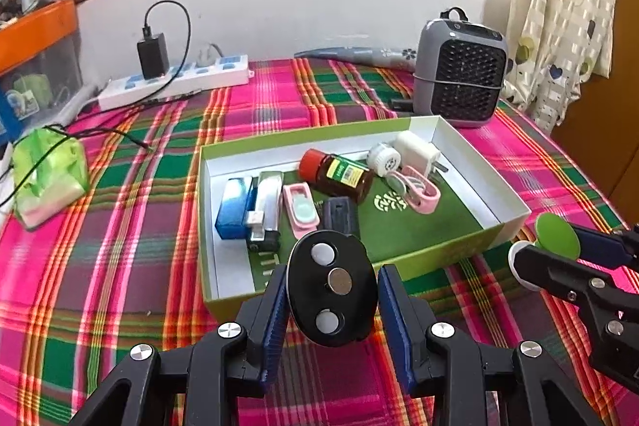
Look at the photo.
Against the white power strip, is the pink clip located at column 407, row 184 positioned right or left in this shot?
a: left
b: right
b
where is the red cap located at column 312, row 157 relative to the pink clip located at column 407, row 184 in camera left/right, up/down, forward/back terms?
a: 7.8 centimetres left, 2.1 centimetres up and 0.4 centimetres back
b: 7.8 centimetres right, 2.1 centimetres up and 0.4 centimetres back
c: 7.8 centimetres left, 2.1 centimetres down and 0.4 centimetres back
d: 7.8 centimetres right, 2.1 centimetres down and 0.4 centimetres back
a
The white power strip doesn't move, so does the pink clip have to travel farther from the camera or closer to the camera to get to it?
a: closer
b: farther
b
